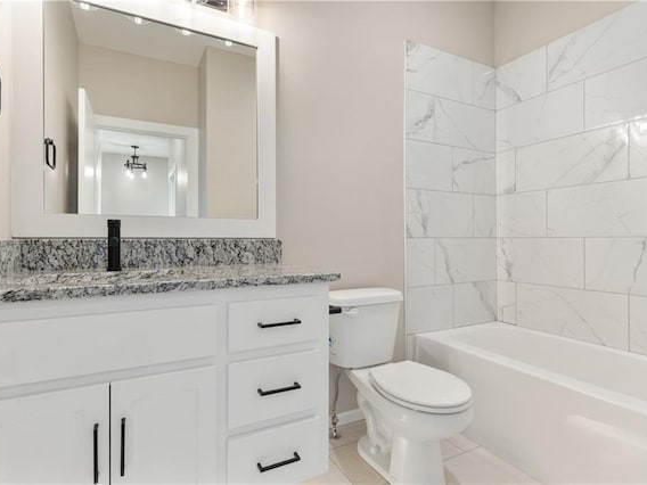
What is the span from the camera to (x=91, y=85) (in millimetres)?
1401

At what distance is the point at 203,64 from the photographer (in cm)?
161

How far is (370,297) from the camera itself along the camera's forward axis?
176cm

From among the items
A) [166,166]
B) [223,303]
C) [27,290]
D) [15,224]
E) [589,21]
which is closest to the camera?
[27,290]

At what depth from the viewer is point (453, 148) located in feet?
7.65

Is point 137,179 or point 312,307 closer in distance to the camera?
point 312,307

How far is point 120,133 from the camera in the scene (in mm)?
1436

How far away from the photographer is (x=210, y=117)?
1.62m

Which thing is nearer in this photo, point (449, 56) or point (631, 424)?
point (631, 424)

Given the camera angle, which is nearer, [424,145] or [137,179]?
[137,179]

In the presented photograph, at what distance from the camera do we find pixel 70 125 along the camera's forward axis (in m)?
1.37

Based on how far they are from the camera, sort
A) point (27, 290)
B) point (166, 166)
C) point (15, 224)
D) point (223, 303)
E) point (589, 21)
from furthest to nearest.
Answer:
point (589, 21) > point (166, 166) > point (15, 224) > point (223, 303) > point (27, 290)

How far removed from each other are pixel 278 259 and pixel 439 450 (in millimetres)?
1055

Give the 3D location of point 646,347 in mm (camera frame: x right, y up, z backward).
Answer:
(1578, -516, -1839)

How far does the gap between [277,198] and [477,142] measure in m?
1.48

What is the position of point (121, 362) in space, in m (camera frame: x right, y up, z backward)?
(-0.50, -0.30, -0.88)

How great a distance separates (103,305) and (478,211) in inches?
88.7

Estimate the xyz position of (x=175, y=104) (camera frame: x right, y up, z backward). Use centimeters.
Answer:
(-63, 59, -154)

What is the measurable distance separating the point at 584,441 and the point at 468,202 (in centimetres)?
141

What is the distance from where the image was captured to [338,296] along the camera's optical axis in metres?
1.74

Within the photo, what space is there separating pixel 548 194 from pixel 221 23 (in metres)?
2.04

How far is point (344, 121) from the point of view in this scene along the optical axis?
6.42ft

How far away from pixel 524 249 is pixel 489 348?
0.67 m
